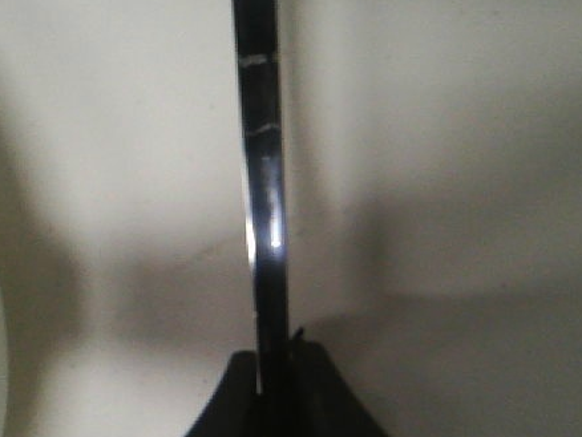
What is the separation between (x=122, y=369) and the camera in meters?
0.134

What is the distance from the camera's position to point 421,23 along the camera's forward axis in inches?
4.44

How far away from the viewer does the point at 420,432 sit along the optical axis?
0.128 metres

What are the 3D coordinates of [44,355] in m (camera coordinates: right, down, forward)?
(-0.052, 0.029, 0.136)

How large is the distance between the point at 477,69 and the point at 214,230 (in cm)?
5.5

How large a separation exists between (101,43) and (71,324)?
0.186 feet

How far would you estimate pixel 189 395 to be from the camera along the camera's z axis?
133 millimetres

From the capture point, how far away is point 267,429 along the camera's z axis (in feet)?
0.374

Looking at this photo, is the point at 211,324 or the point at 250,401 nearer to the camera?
the point at 250,401

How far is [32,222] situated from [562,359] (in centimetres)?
10.4

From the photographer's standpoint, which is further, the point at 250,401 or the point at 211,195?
the point at 211,195

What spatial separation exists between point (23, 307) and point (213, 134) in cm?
5.5

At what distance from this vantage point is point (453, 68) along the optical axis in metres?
0.114

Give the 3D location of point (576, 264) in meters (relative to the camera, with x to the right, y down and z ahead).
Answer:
(0.050, 0.008, 0.118)

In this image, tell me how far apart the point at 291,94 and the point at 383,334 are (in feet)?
0.158

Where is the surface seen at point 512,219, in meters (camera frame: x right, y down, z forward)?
(0.039, 0.000, 0.117)

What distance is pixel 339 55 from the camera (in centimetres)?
11.6

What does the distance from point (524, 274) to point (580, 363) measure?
0.064ft

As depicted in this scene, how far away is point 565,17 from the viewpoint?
110mm

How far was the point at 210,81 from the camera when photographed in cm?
11.9
